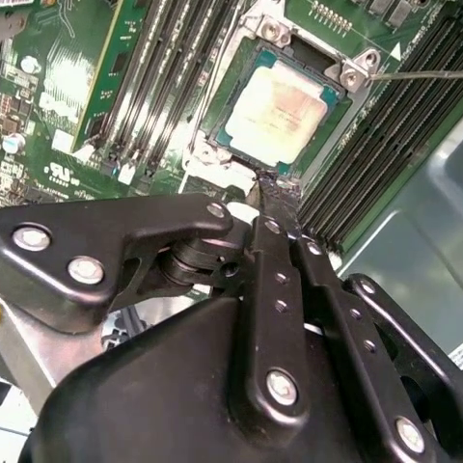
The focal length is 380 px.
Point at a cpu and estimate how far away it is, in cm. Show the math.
Position in the image: (279, 110)
Edge pixels: (254, 159), (299, 72)
Size in pixels = √((299 - 254)² + (159 - 72)²) = 98 px
Real size ≈ 4.9 cm
Distance from the camera = focal length × real size / size in pixels = 380 × 4.9 / 98 = 19.0 cm
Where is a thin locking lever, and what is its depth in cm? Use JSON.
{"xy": [433, 75], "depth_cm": 14.8}
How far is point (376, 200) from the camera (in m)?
0.23
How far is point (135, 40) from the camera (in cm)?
17.8
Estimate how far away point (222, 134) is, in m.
0.20
